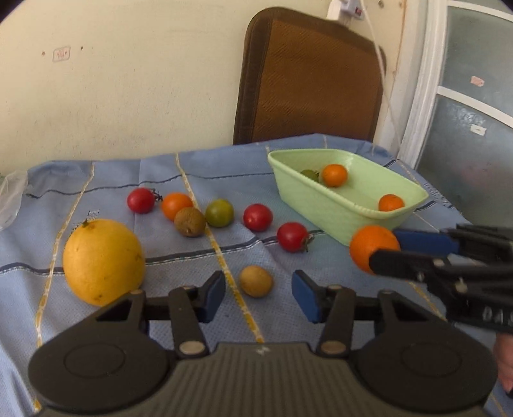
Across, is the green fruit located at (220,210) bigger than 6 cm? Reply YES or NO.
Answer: NO
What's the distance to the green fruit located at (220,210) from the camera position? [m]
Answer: about 0.230 m
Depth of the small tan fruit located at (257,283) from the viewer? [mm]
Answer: about 166 mm
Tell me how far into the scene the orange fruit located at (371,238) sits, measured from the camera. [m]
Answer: about 0.160 m
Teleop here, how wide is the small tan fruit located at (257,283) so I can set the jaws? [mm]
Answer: about 25 mm
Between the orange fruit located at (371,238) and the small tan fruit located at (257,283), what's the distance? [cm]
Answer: about 8.8 cm
